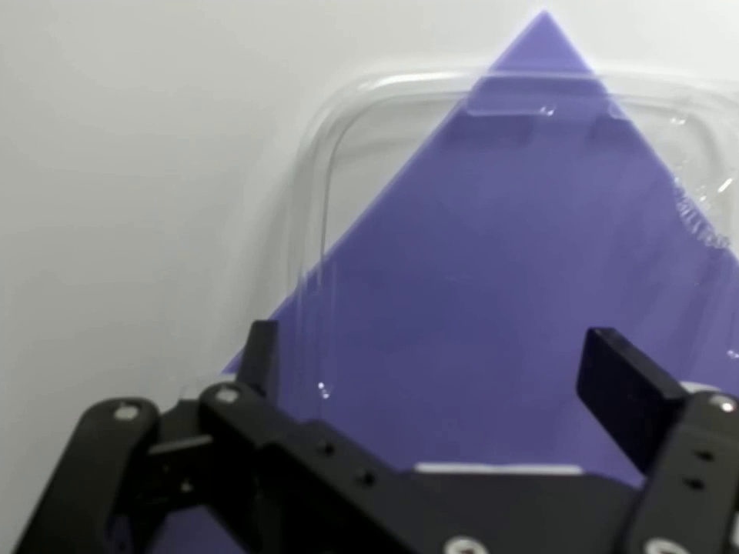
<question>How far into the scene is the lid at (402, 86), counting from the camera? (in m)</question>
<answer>Roughly 0.160 m</answer>
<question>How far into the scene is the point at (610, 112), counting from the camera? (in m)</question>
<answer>Roughly 0.186 m</answer>
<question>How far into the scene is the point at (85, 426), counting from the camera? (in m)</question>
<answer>Roughly 0.100 m</answer>
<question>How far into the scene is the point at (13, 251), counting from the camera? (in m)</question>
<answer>Roughly 0.145 m</answer>
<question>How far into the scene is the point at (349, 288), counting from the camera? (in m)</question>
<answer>Roughly 0.183 m</answer>
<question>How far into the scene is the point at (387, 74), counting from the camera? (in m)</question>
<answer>Roughly 0.158 m</answer>
